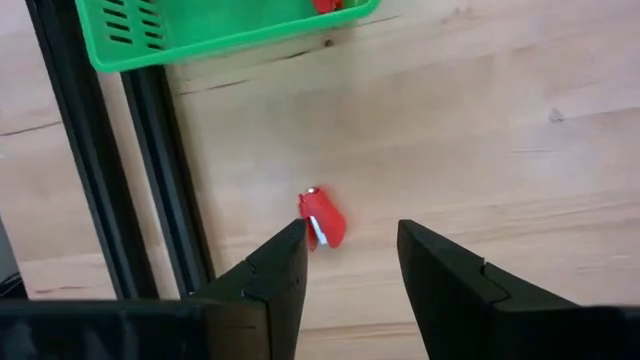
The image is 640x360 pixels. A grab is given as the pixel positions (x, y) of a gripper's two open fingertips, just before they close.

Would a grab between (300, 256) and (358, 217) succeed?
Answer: No

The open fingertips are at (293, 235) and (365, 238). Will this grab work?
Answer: Yes

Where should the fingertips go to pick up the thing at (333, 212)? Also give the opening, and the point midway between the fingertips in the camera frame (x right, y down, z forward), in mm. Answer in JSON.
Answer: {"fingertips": [[295, 217], [353, 214]], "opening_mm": 40, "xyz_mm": [1, 22, 219]}

